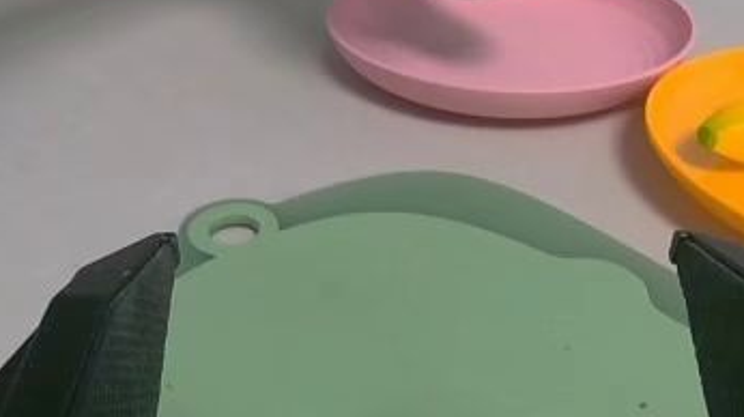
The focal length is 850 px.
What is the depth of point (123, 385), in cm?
10.1
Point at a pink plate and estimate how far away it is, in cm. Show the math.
Location: (579, 39)
Endpoints: (340, 51), (694, 32)
Size in the image = √((694 - 340)² + (51 - 32)²) = 355 px
Physical size ≈ 17.6 cm
Depth = focal length × physical size / size in the image = 850 × 17.6 / 355 = 42.1 cm
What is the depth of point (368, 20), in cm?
47.4
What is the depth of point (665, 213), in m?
0.34
